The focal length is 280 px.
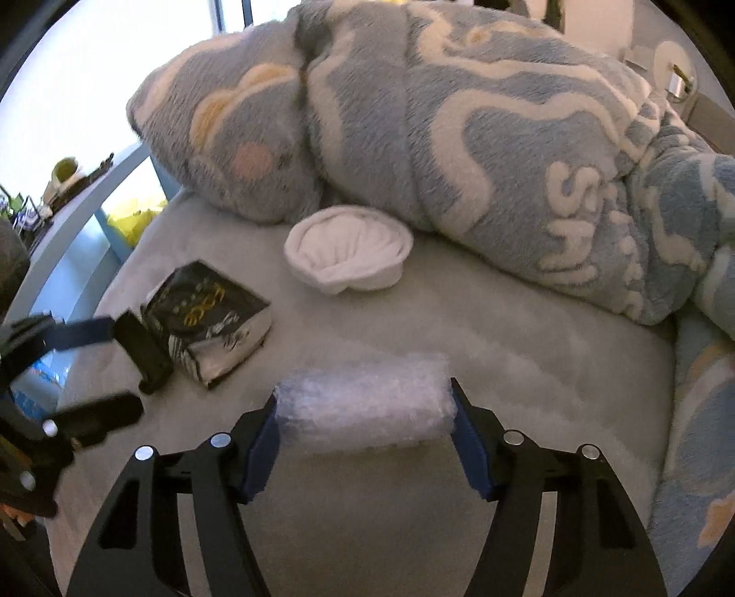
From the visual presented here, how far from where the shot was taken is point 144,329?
0.411 feet

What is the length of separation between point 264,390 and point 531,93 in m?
0.232

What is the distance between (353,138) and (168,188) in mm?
811

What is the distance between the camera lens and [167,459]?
0.065 meters

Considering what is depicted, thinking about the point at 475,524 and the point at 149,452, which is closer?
the point at 149,452

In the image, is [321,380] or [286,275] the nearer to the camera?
[321,380]

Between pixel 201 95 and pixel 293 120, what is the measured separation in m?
0.063

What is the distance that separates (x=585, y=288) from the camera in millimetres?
150

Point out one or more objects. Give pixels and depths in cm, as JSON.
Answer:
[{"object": "white rolled cloth", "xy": [349, 255], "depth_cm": 14.3}]

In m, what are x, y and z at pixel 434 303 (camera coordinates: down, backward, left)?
(-0.004, -0.161, -0.040)

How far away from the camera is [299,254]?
0.139 meters

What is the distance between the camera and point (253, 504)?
9.1 cm

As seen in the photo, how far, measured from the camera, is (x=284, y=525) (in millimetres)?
87

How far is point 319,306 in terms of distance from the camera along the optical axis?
15.8 cm

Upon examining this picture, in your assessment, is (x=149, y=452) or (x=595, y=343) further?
(x=595, y=343)

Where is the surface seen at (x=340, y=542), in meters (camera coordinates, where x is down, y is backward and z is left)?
(0.093, -0.084, 0.010)

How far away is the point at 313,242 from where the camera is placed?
0.471ft

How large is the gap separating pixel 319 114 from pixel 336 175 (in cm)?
4.2
